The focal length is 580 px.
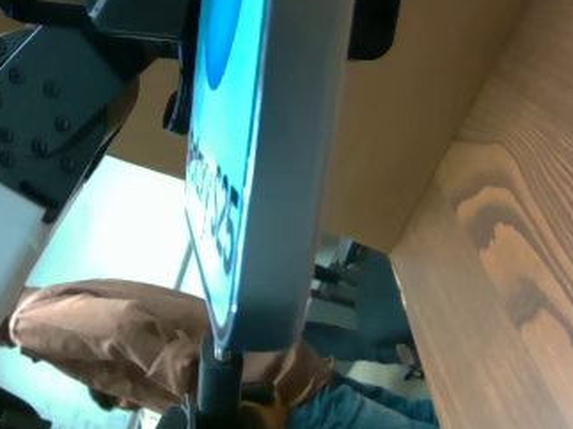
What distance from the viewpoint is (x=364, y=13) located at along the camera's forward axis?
153mm

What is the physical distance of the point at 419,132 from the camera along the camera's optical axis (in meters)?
0.797

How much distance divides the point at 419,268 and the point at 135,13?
0.695 meters

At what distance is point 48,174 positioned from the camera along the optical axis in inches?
9.08

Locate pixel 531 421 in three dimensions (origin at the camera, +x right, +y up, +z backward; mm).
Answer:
(194, -166, -484)

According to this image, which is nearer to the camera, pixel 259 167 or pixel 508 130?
pixel 259 167

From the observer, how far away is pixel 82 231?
2710mm

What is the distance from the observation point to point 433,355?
66.6 centimetres

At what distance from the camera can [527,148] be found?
61.6 cm

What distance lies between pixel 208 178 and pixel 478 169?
67.3cm

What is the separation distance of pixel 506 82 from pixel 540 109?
101mm

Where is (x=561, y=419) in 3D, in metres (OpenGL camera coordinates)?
(0.204, -0.154, -0.454)

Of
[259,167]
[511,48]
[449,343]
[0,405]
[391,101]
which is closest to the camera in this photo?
[259,167]

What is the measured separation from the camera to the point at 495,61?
74.8 cm

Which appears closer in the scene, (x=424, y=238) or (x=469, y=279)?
(x=469, y=279)

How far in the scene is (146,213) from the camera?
270.0 centimetres

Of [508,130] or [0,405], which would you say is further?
[508,130]

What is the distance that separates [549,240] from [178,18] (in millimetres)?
495

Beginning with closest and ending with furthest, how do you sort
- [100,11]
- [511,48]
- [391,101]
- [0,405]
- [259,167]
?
[259,167], [100,11], [0,405], [511,48], [391,101]

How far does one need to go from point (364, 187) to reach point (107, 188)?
2.040 metres

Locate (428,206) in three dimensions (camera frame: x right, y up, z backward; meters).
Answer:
(0.188, 0.011, -0.807)

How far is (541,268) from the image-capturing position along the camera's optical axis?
0.533 metres

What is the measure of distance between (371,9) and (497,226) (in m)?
0.514
